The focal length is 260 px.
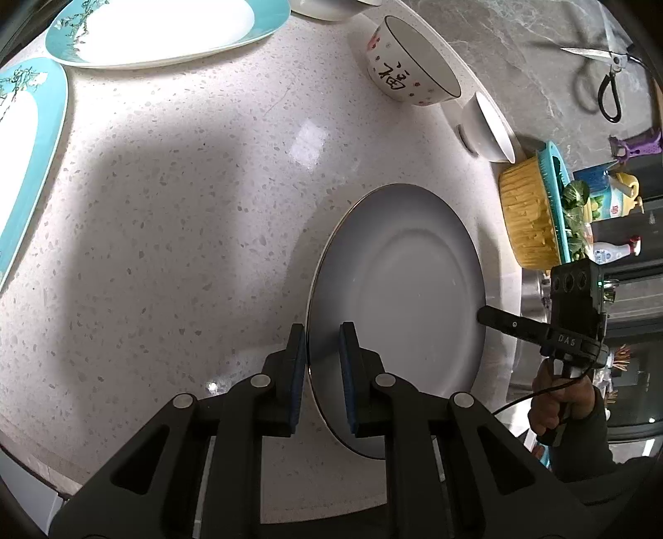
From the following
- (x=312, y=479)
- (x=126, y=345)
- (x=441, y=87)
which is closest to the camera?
(x=126, y=345)

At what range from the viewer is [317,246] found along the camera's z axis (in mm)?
180

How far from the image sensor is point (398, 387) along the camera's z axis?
72 mm

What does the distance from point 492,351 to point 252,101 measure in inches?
18.28

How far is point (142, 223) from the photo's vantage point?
0.397 ft

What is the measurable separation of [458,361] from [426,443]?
0.215 metres

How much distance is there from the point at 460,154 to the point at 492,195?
13.4cm

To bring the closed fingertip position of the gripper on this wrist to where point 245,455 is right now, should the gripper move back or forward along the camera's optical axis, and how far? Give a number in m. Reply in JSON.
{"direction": "back", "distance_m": 0.084}

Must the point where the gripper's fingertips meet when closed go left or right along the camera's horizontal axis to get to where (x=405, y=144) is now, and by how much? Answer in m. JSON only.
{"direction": "right", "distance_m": 0.091}

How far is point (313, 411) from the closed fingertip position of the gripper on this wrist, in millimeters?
81

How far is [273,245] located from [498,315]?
0.754 ft

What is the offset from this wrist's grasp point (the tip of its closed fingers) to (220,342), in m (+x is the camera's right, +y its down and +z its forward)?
(-0.062, 0.011, 0.010)

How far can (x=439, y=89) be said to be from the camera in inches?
7.87

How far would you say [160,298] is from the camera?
0.124 metres

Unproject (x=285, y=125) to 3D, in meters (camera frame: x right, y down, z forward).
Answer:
(-0.031, -0.110, 0.176)

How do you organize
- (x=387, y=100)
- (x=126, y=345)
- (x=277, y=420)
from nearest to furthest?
1. (x=277, y=420)
2. (x=126, y=345)
3. (x=387, y=100)

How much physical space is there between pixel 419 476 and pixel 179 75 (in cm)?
25.1

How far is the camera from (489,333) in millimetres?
338

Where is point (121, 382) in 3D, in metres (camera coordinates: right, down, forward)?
(-0.119, 0.068, 0.103)

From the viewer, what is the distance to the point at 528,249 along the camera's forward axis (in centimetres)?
41.3

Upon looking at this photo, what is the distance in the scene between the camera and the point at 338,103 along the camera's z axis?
0.210 m

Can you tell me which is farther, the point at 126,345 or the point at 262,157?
the point at 262,157

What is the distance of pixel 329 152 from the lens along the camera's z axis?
197 mm

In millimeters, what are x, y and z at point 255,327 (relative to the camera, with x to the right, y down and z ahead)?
(-44, 38, 154)

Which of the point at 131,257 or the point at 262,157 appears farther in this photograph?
the point at 262,157

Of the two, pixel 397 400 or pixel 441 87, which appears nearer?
pixel 397 400

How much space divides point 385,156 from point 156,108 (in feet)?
0.686
